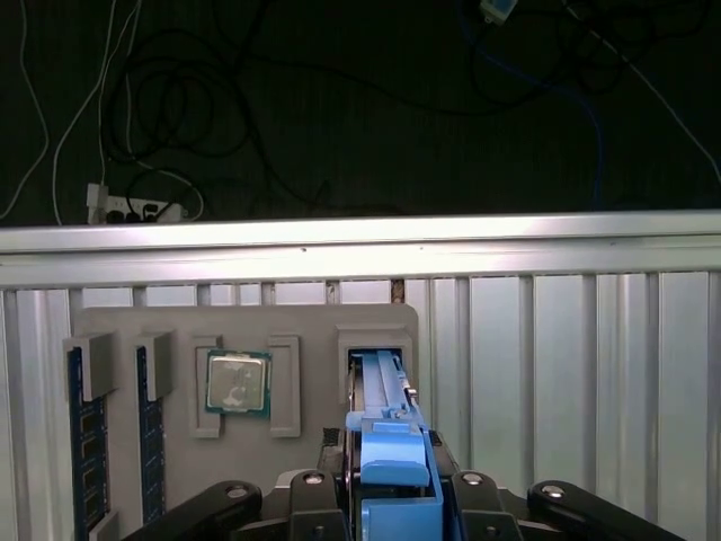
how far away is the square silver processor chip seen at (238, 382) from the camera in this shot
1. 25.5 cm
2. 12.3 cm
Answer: 1.
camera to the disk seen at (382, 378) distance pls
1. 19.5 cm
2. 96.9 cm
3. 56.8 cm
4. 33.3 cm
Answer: 1.
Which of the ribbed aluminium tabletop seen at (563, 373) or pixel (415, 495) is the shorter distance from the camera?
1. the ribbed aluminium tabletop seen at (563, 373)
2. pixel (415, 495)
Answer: 2.
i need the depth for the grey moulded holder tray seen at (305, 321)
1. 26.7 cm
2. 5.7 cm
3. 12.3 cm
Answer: 1.
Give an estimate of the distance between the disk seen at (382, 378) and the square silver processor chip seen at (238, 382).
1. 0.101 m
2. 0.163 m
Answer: 1.
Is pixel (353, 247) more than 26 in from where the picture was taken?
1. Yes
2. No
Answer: 2.
